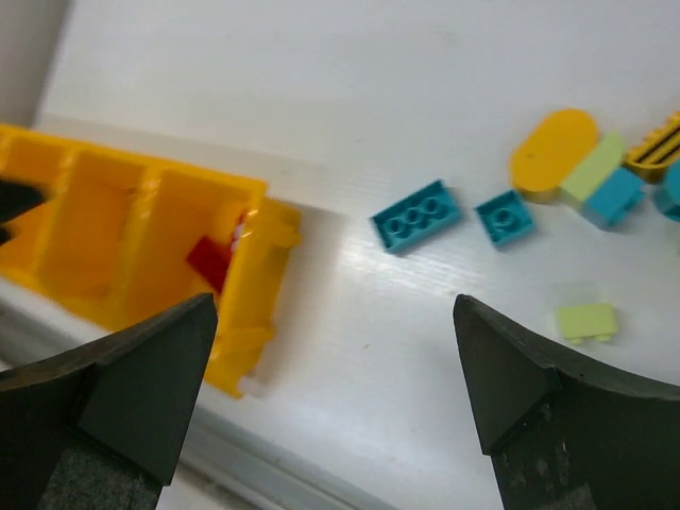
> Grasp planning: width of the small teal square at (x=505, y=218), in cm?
3.1 cm
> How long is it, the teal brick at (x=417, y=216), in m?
0.065 m
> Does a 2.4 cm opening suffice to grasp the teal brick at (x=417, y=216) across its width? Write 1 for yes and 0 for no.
0
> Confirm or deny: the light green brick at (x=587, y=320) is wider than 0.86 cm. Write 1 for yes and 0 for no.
1
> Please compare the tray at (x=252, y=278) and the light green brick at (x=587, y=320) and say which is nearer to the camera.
The light green brick
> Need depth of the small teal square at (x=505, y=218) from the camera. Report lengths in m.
0.302 m
